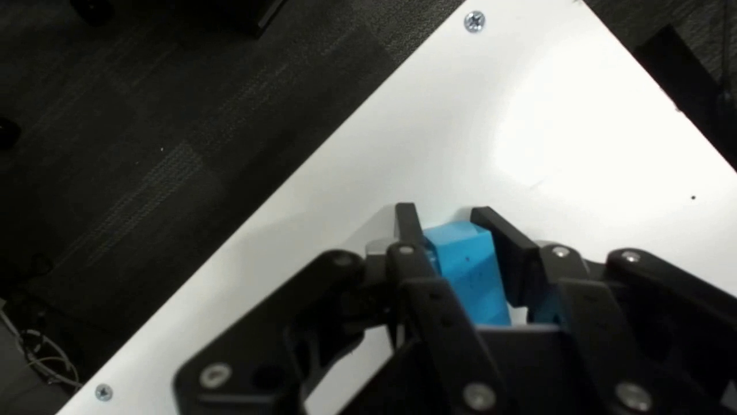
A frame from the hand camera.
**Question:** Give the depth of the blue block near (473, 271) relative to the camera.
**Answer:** 14.0 cm

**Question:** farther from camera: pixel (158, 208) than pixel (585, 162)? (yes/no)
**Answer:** Yes

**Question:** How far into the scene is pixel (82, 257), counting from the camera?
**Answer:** 108.5 cm

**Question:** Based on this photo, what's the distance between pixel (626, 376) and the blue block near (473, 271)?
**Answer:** 6.9 cm

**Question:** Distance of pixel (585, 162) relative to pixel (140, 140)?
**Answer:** 109.4 cm

